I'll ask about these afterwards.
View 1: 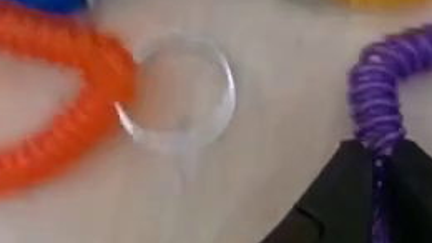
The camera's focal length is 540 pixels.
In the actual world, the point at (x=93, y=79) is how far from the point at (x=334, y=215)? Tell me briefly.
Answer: Looks like 2.5 in.
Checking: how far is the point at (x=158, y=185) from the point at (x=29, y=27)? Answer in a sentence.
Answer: I get 1.6 in.
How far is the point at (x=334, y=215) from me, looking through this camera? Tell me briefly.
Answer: Estimated at 2.8 in.
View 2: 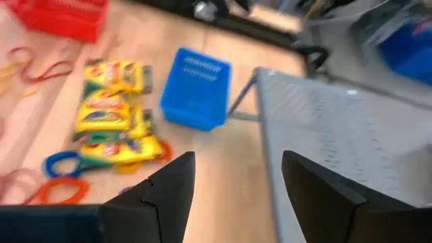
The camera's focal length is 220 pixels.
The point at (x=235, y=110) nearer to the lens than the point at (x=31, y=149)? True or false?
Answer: false
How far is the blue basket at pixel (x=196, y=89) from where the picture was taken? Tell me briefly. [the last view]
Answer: Close to 18.4 in.
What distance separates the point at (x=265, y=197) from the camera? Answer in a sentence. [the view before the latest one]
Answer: Its depth is about 4.6 in.
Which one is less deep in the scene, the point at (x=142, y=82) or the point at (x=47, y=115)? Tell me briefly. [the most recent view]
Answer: Going with the point at (x=47, y=115).
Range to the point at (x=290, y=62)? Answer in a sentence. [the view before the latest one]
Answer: The point at (x=290, y=62) sits about 4.6 in away.
